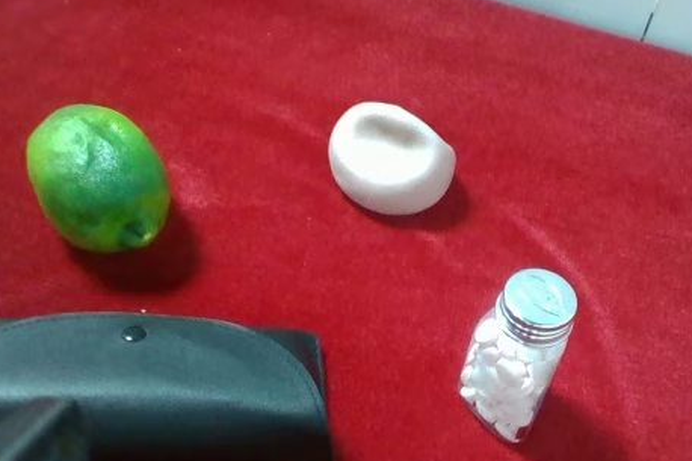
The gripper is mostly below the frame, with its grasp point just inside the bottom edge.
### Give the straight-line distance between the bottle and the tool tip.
10.4 in in a straight line.

